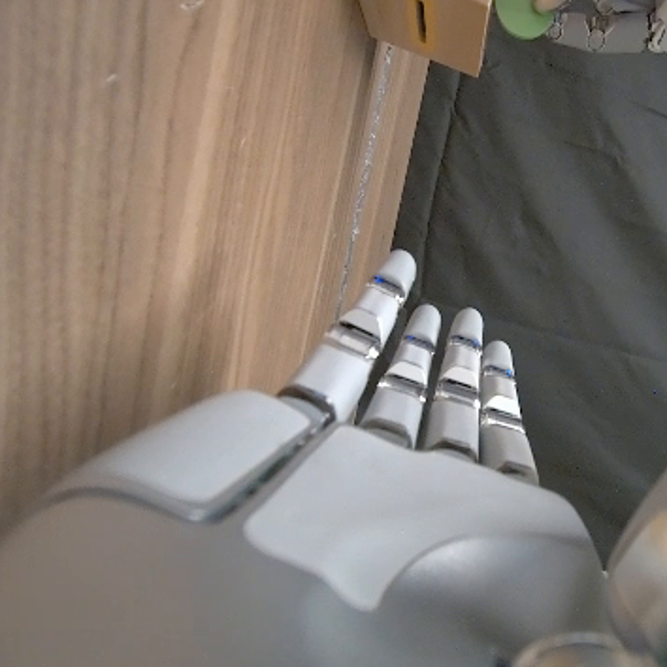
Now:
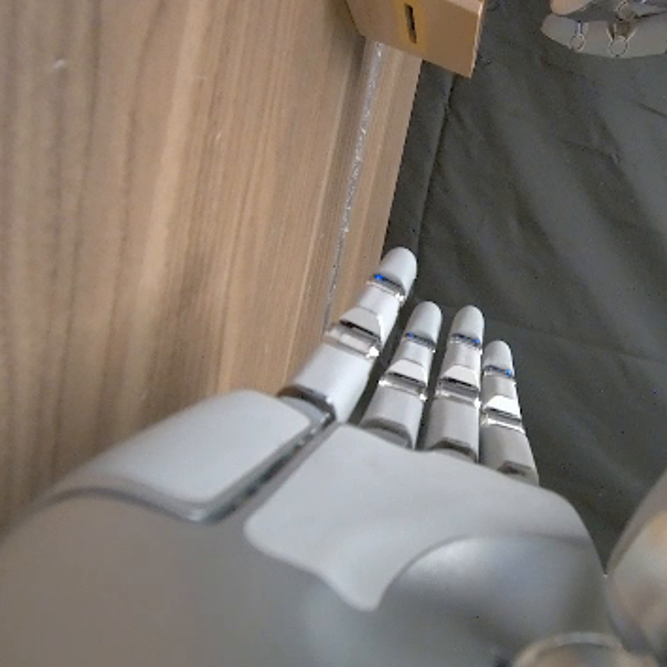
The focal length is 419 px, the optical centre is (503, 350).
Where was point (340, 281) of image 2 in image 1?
[350, 281]
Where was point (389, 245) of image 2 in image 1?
[394, 247]
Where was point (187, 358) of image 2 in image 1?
[212, 350]
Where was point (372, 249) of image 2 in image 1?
[380, 250]
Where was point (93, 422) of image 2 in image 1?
[131, 406]
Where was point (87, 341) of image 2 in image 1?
[128, 330]
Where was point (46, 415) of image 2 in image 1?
[92, 396]
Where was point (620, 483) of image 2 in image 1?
[625, 481]
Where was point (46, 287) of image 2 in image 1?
[95, 279]
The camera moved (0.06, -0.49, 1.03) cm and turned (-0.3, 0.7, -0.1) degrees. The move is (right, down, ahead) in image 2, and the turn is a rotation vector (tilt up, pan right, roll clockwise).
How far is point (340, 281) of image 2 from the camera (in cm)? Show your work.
Match in image 1: (350, 281)
Lens distortion: small
With the camera's turn undone = (350, 281) rotated by (0.3, -0.7, 0.1) degrees = (344, 278)
Disparity in x = 344 - 340 = 4 px, too small to triangulate
Estimated depth: about 41.4 cm
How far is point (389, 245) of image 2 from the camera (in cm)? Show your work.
Match in image 1: (394, 247)
Lens distortion: small, but non-square pixels can throw off triangulation
Estimated depth: about 65.5 cm
